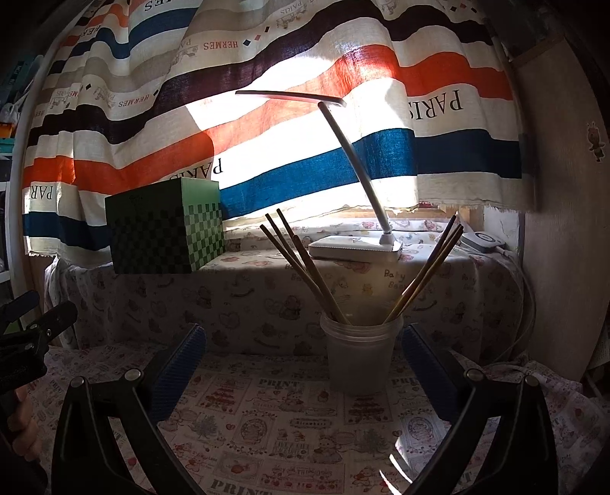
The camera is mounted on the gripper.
The camera is separated from point (x=479, y=120) by 22 cm.
The range from the camera to point (x=251, y=147) is 40 cm.
From where the picture was taken, point (x=461, y=373) is about 6 cm away.
The camera is separated from point (x=487, y=328) by 31 cm.
The actual distance between point (x=487, y=328) and point (x=403, y=105) is close to 39 cm.
Seen from the camera, point (x=403, y=105) lies at a depth of 25 cm.
